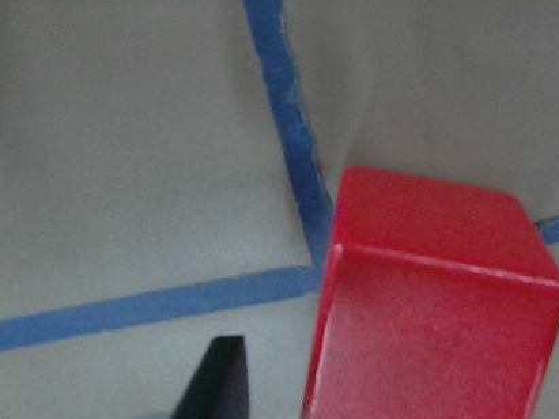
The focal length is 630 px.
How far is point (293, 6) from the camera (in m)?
0.161
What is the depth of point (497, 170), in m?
0.173
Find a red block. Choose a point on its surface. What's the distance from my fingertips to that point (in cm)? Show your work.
Where the fingertips would meet: at (419, 350), depth ≈ 16.0 cm
Red block: at (430, 320), depth ≈ 13.0 cm
Forward = object depth − fingertip depth = 13.0 − 16.0 = -3.0 cm
Right of the fingertips ≈ 0.0 cm
Down from the fingertips ≈ -1.7 cm
Distance = √(forward² + right² + down²) = √((-3.0)² + 0.0² + (-1.7)²) = 3.4 cm
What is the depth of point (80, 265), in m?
0.182
